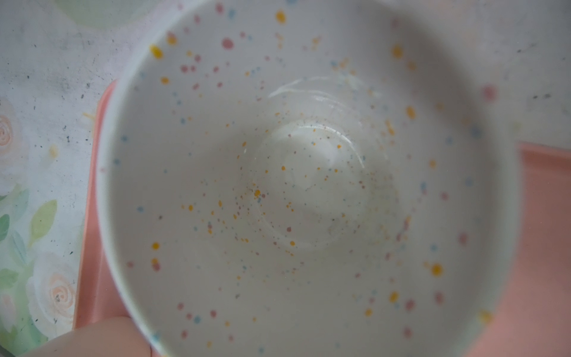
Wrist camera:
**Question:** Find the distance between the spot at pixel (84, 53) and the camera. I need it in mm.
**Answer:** 181 mm, roughly.

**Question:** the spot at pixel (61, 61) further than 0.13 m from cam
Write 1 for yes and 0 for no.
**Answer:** 1

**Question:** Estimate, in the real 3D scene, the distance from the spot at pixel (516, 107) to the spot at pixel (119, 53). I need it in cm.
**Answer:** Around 28.0 cm.

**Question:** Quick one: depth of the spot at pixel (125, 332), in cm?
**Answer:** That's 16.5 cm.

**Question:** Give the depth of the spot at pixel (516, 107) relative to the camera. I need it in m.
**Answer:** The depth is 0.107 m.

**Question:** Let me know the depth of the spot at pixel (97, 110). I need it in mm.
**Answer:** Depth: 180 mm.

